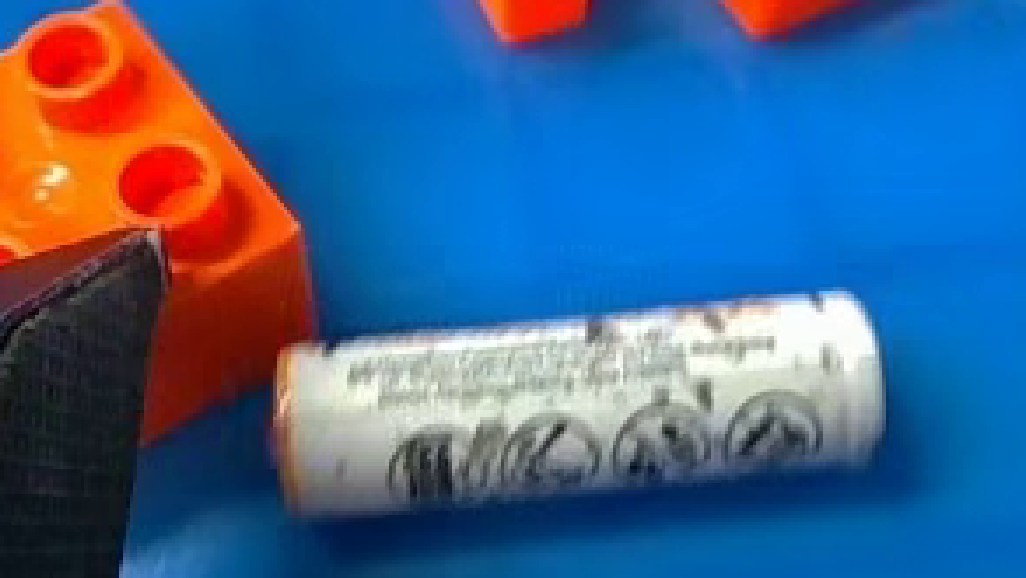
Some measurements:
> For the quickest grab of the battery at (730,390), should the gripper parked at the left or right edge of the picture be used?
right
> Which side edge of the image is the battery at (730,390) close to, left or right?
right
